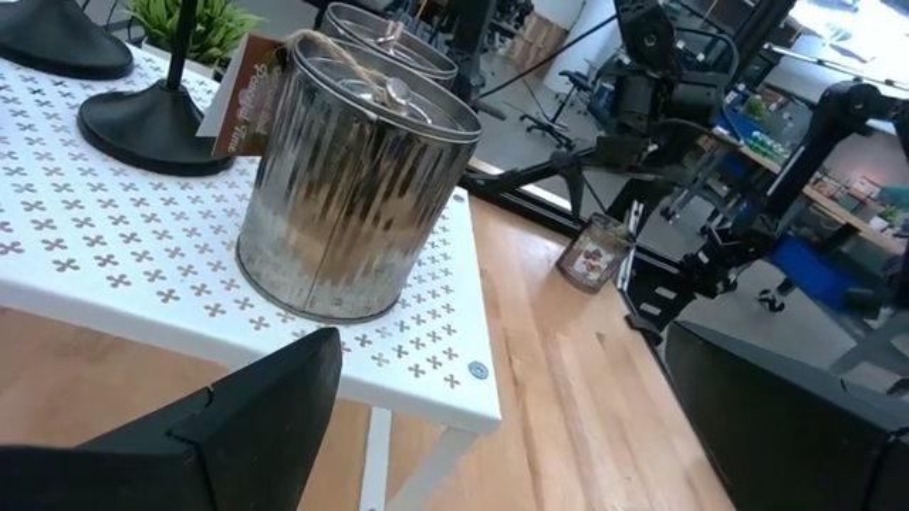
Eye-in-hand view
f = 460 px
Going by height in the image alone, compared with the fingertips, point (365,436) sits lower.
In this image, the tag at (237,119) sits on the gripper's left.
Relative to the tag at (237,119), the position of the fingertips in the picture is lower.
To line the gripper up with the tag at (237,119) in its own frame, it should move 9.6 cm to the left and 4.6 cm up.
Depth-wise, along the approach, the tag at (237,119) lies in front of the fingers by 8.9 cm.
